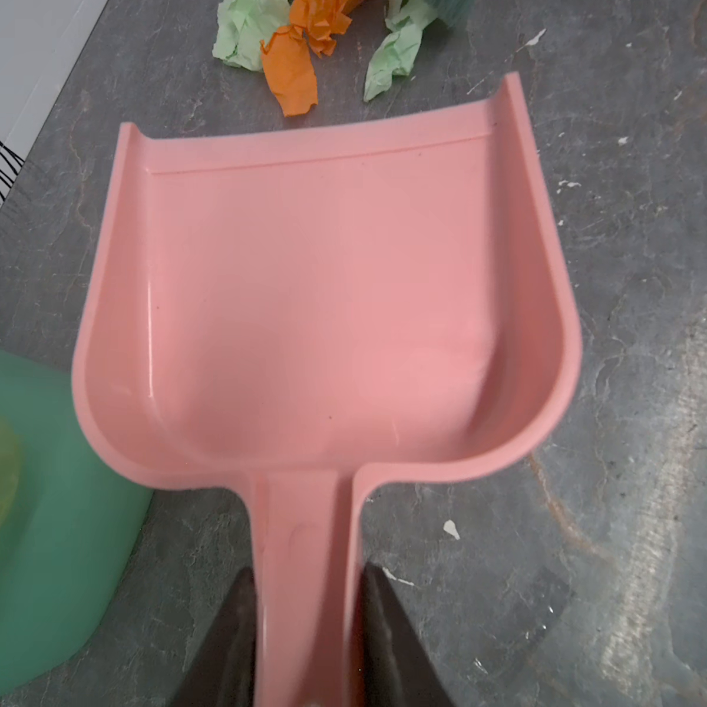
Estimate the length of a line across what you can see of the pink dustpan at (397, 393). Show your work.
True span ≈ 12.4 cm
Edges: (86, 435), (578, 370)
Span in the image = √((578 − 86)² + (435 − 370)²) = 496 px
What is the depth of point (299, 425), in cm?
13.0
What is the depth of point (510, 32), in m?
0.300
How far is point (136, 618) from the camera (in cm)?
28.6
